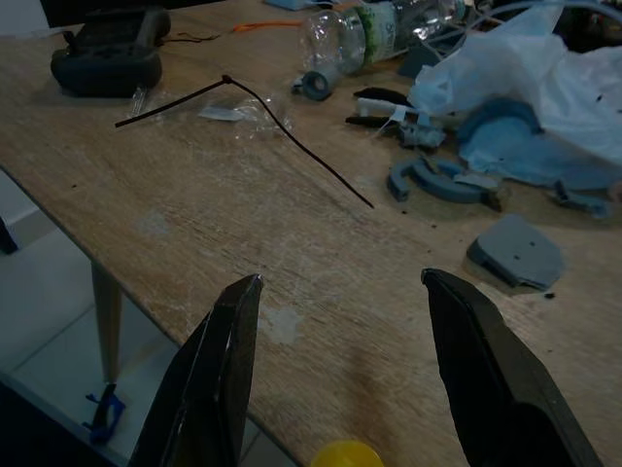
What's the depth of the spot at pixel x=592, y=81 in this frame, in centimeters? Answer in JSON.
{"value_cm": 28}
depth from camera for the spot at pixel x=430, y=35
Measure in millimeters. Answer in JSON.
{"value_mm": 451}
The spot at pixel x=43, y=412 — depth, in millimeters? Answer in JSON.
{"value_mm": 824}
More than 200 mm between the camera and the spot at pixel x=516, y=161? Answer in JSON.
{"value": true}
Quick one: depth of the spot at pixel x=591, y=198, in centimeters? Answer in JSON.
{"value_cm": 28}
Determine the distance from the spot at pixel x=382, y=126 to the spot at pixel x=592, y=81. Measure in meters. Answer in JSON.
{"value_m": 0.16}
